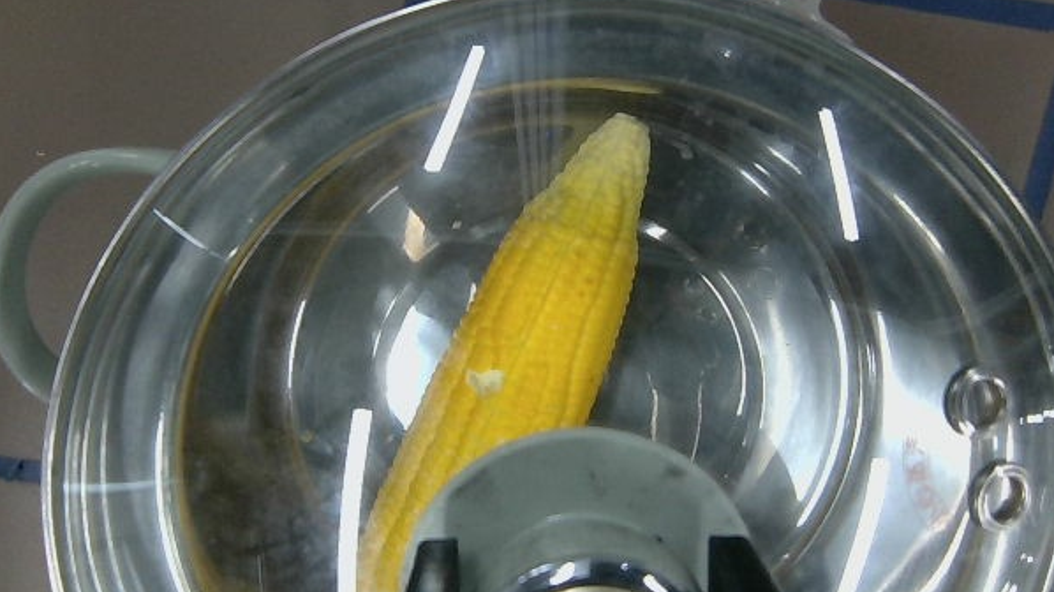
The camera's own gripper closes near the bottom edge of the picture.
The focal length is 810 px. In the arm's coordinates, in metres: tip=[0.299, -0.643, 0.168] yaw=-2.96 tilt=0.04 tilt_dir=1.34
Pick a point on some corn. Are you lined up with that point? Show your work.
Corn: at (520, 374)
Spot straight below the gripper: (583, 587)
Error right in the picture ≈ -0.014 m
Error up in the picture ≈ 0.026 m
Picture right, in the arm's axes = (cos(yaw), sin(yaw)) = (cos(-2.96), sin(-2.96)) = (-0.984, -0.181)
Picture up, in the arm's axes = (-sin(yaw), cos(yaw)) = (0.181, -0.984)
Move = error right × picture right + error up × picture up = -0.014 × (-0.984, -0.181) + 0.026 × (0.181, -0.984) = (0.018, -0.023) m
Target = tip + move = (0.299, -0.643) + (0.018, -0.023) = (0.317, -0.666) m
Distance to move = √(0.018² + (-0.023)²) = 0.029 m
Lined up (within 0.02 m)? 0.029 ≥ 0.02, so no
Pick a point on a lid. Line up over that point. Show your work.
Lid: at (834, 323)
Spot straight below the gripper: (583, 587)
Error right in the picture ≈ 0.083 m
Error up in the picture ≈ 0.033 m
Picture right, in the arm's axes = (cos(yaw), sin(yaw)) = (cos(-2.96), sin(-2.96)) = (-0.984, -0.181)
Picture up, in the arm's axes = (-sin(yaw), cos(yaw)) = (0.181, -0.984)
Move = error right × picture right + error up × picture up = 0.083 × (-0.984, -0.181) + 0.033 × (0.181, -0.984) = (-0.076, -0.047) m
Target = tip + move = (0.299, -0.643) + (-0.076, -0.047) = (0.223, -0.690) m
Distance to move = √((-0.076)² + (-0.047)²) = 0.089 m
Lined up before moving (within 0.02 m)? 0.089 ≥ 0.02, so no
